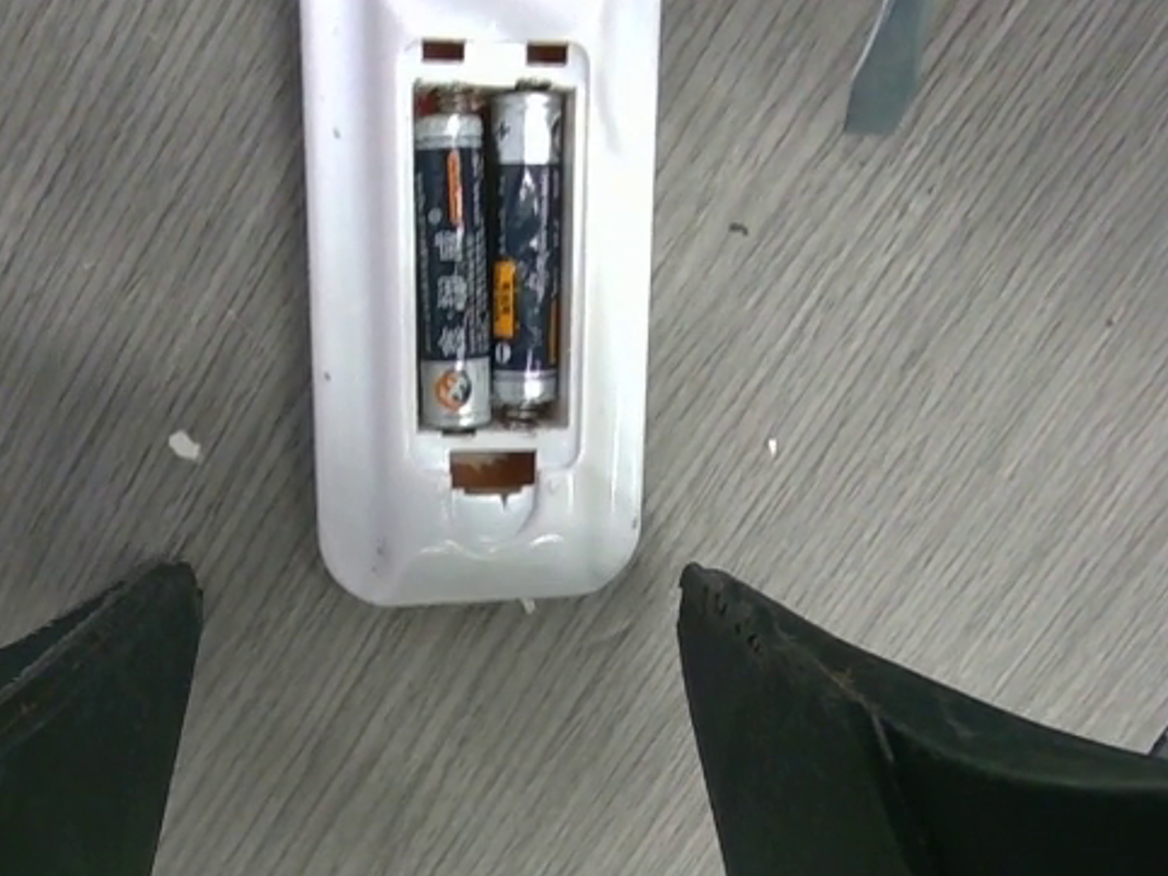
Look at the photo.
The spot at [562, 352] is 0.6 in above the table.
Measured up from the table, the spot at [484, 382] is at 0.6 in.
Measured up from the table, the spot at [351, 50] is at 0.6 in.
